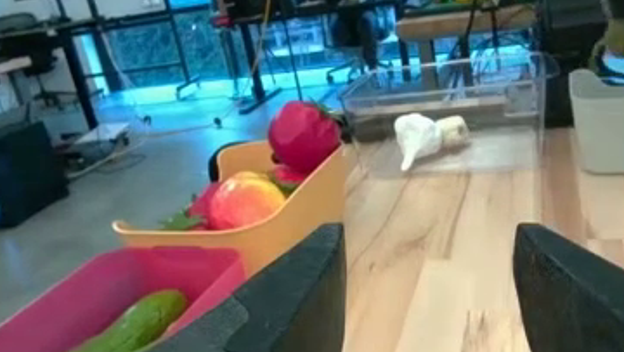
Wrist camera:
Distance from camera to the point at 66,85 minus distance to the point at 167,198: what is it, in mm? Answer in JSON. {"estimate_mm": 1327}
Distance from camera to the point at 510,280 minus distance to the point at 297,332: what is it, in mm? Answer in JSON. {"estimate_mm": 345}
Distance from camera to the point at 586,149 minus distance to the point at 585,302: what is it, in mm? Answer in JSON. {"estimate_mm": 454}
How far does the point at 182,169 lie from the point of view of this shot, in mm? Answer in JSON. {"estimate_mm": 3921}
How far is the point at 586,149 to the point at 585,302, in mm? Answer in JSON. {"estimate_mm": 513}
